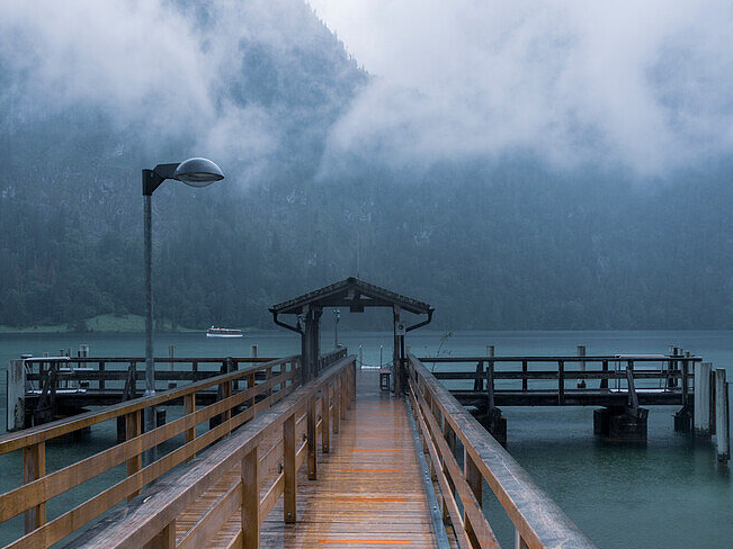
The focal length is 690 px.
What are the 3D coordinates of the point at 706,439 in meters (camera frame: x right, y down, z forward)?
(10.55, 5.18, 21.46)

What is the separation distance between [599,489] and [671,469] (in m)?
3.17

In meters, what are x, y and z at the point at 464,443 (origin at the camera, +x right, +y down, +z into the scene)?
(0.55, 0.97, 3.85)

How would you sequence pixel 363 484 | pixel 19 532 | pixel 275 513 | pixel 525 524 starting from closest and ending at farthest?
pixel 525 524
pixel 275 513
pixel 363 484
pixel 19 532

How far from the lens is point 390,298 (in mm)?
16826

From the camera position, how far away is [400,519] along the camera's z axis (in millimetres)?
6166

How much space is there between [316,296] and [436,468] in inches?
430

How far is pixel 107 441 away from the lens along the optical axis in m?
21.4

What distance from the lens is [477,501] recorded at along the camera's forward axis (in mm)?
3606

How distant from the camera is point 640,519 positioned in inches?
553

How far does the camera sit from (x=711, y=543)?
40.8ft

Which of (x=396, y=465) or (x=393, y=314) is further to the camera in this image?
(x=393, y=314)

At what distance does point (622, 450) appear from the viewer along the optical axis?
20.7 m

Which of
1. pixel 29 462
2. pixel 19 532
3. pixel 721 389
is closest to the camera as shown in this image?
pixel 29 462

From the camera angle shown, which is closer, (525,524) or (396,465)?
(525,524)

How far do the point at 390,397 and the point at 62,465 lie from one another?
8.67m

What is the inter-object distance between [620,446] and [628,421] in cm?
90

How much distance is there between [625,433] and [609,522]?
8.65 m

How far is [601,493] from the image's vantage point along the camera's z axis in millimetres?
16063

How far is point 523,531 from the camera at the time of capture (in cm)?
205

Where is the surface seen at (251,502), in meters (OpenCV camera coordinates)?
(-0.69, 1.37, 3.98)

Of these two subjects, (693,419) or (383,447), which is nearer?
(383,447)

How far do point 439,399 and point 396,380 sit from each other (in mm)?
11651
